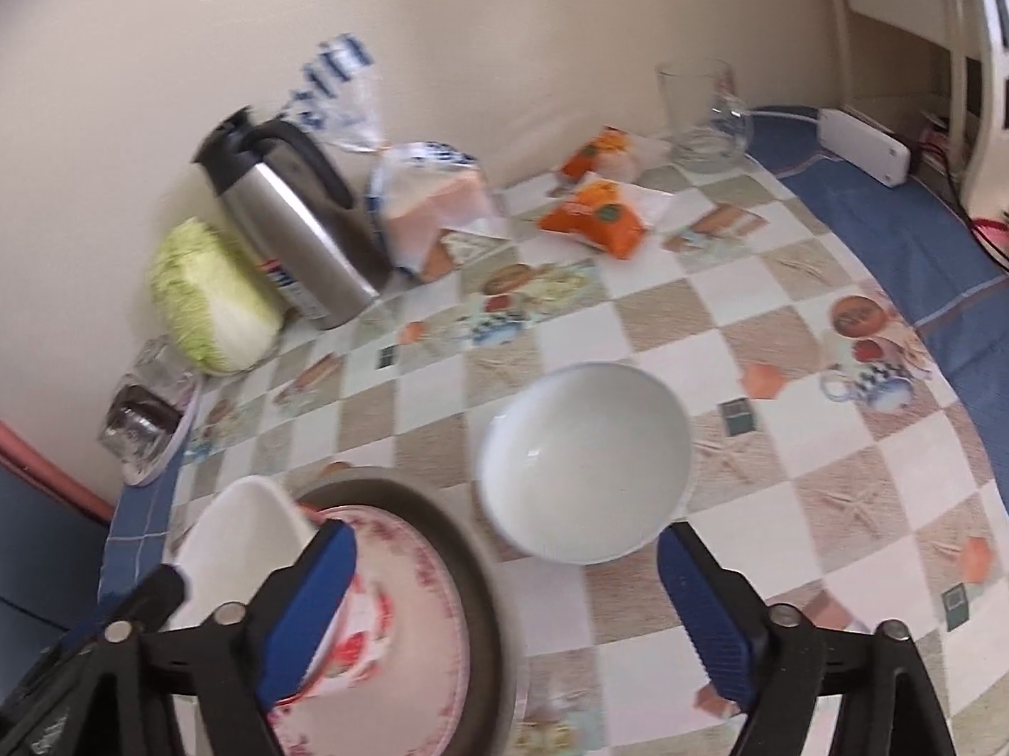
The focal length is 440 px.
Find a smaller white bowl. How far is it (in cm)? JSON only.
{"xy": [587, 459], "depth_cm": 25.4}
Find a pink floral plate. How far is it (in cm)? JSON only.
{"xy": [371, 737], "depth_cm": 18.7}
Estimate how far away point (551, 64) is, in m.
0.387
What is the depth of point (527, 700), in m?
0.204
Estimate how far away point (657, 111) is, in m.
0.433
